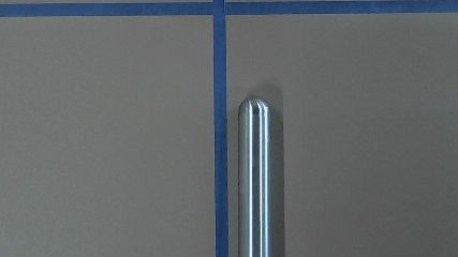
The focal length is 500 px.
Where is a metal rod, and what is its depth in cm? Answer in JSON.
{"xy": [253, 114], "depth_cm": 37.1}
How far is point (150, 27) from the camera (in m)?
0.380
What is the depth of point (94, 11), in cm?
37.9
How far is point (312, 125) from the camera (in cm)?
38.3
